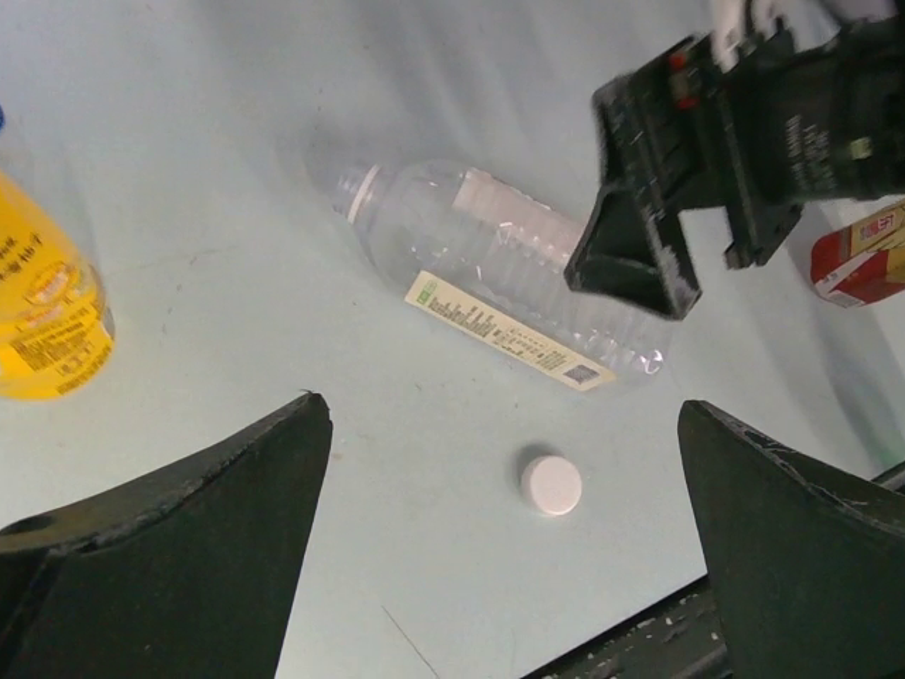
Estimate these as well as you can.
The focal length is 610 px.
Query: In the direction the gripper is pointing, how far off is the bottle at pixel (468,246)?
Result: 0.198 m
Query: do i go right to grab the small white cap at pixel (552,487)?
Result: Yes
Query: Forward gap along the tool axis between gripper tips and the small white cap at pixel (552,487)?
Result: 0.099 m
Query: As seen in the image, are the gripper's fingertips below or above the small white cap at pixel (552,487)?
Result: Above
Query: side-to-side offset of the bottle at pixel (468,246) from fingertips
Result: Left 0.021 m
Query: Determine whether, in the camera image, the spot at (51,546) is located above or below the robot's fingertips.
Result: Below
